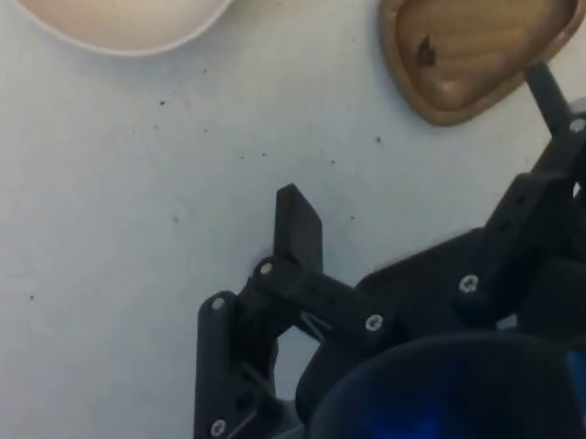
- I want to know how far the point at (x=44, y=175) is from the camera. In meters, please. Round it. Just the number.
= 0.41
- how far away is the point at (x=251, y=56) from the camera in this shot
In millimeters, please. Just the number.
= 367
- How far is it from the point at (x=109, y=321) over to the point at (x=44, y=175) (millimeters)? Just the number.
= 103
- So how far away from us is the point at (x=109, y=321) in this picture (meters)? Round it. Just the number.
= 0.46
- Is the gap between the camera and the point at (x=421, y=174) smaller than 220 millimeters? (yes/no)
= No.
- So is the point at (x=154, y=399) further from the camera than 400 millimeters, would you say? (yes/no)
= Yes.
